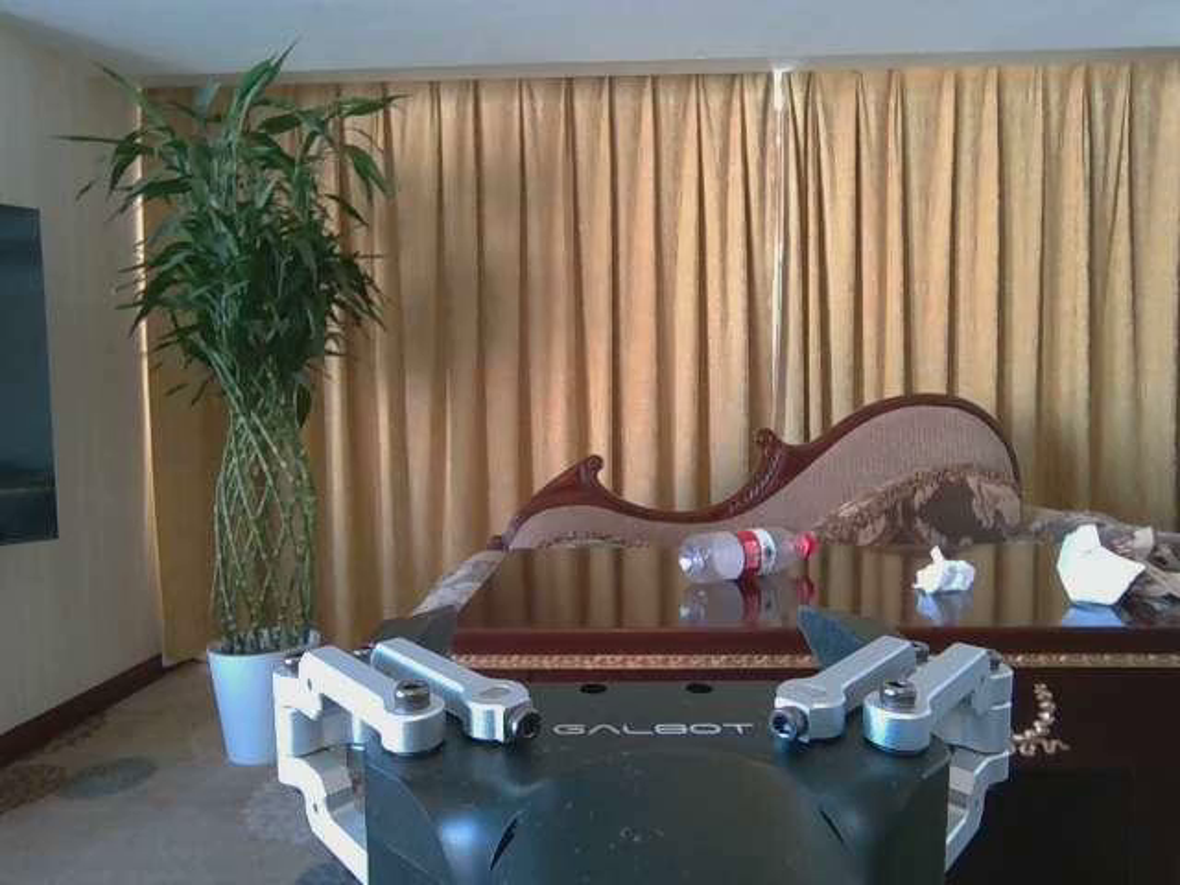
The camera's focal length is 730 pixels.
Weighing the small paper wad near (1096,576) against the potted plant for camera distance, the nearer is the small paper wad.
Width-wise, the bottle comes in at 5.6 cm.
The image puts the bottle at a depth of 91.5 cm.
